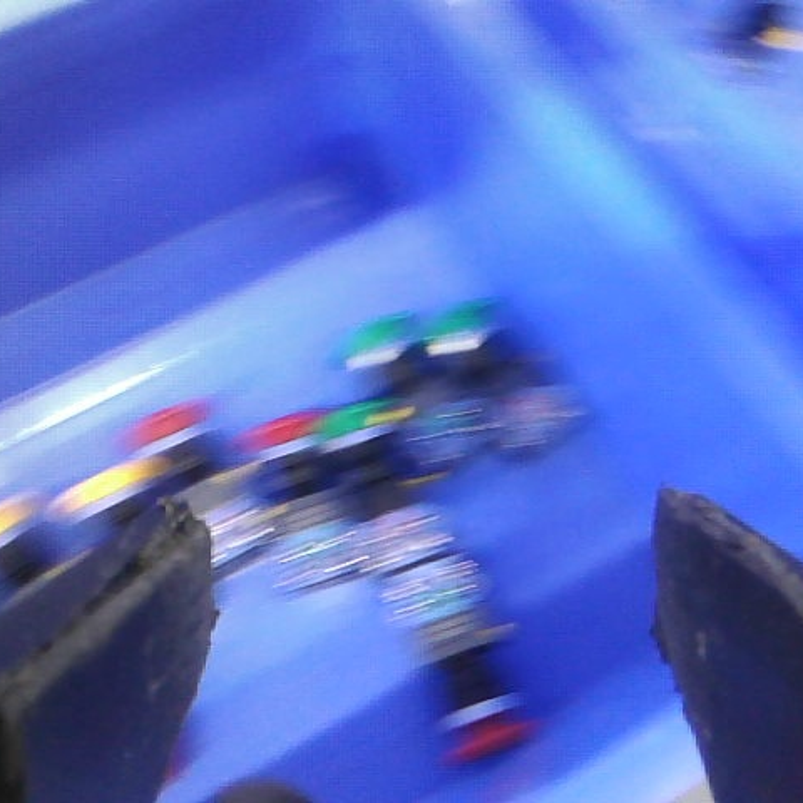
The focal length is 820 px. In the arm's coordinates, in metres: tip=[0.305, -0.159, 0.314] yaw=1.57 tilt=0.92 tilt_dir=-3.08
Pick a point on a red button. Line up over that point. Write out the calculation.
Red button: pixel (169, 422)
Going straight down, the gripper lands at: (444, 791)
Error right in the image ≈ -0.122 m
Error up in the image ≈ 0.141 m
Image right, in the arm's axes = (cos(yaw), sin(yaw)) = (cos(1.57), sin(1.57)) = (0.001, 1.000)
Image up, in the arm's axes = (-sin(yaw), cos(yaw)) = (-1.000, 0.001)
Move = error right × image right + error up × image up = -0.122 × (0.001, 1.000) + 0.141 × (-1.000, 0.001) = (-0.141, -0.122) m
Goal = tip + move = (0.305, -0.159) + (-0.141, -0.122) = (0.164, -0.281) m
Length of the move = √((-0.141)² + (-0.122)²) = 0.186 m
Already lined up (within 0.02 m)? 0.186 ≥ 0.02, so no
